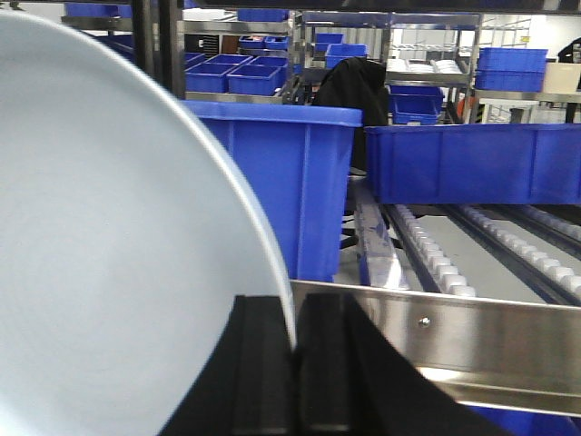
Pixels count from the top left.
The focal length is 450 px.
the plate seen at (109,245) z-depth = 0.151 meters.
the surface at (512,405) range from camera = 0.379 meters.
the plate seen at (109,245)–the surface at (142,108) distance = 0.049 meters.
